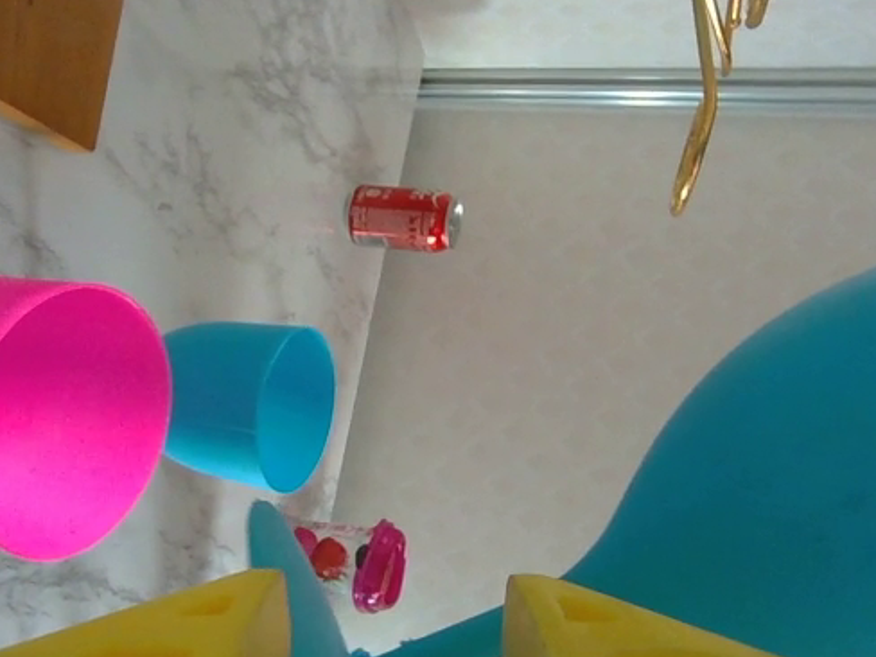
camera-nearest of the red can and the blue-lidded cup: The blue-lidded cup
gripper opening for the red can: 63 mm
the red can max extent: 120 mm
